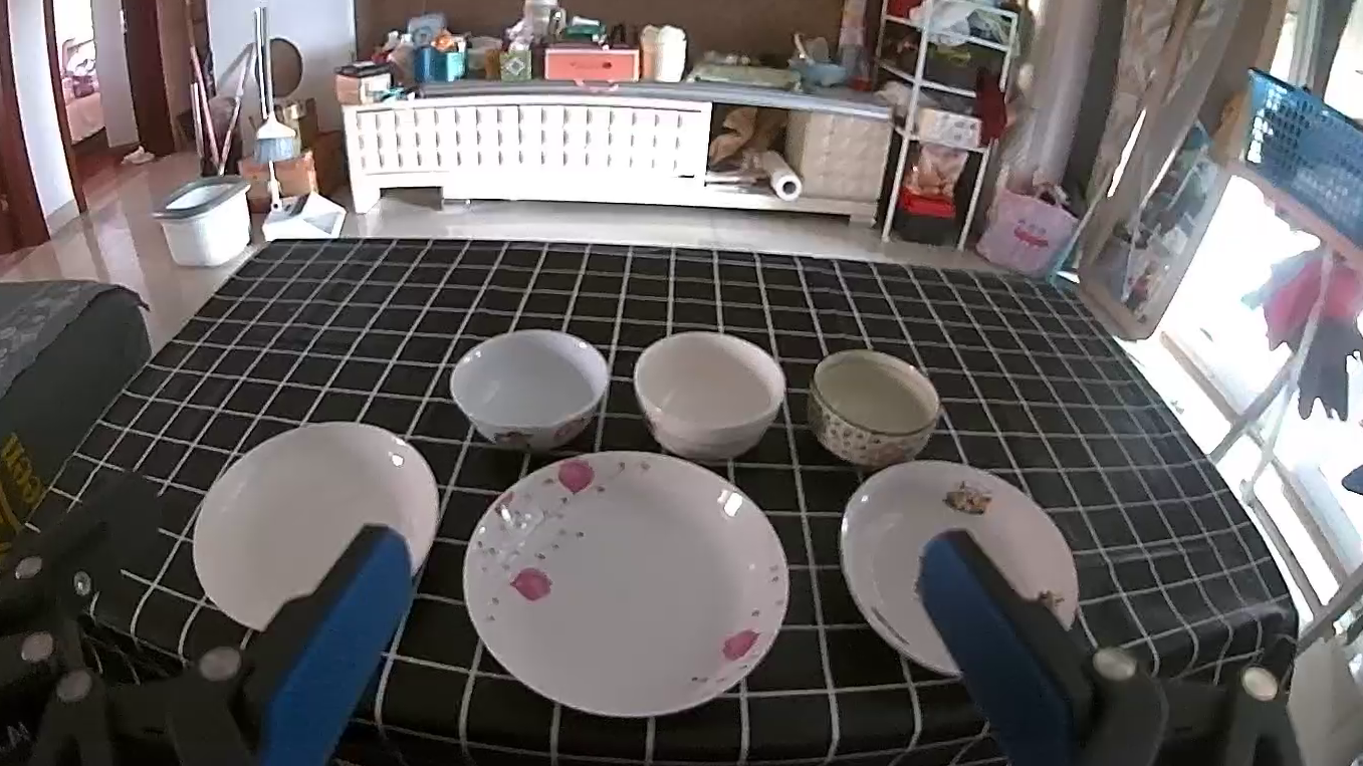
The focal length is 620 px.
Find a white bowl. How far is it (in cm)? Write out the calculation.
Location: (709, 395)
Opposite edges: (636, 396), (784, 396)
Apparent size = 784 - 636 = 148 px
Real size ≈ 9.2 cm
Distance from the camera = focal length · real size / apparent size = 620 · 9.2 / 148 = 38.5 cm
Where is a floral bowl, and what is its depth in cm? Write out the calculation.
Location: (528, 390)
Opposite edges: (452, 373), (601, 403)
Apparent size = √((601 - 452)² + (403 - 373)²) = 152 px
Real size ≈ 9.7 cm
Distance from the camera = focal length · real size / apparent size = 620 · 9.7 / 152 = 39.6 cm
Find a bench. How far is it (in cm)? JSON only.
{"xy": [863, 317], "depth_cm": 54.1}
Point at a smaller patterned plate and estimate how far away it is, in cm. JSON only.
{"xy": [907, 526], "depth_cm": 33.5}
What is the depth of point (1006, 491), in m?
0.334
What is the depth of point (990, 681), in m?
0.072
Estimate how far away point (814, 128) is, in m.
1.503
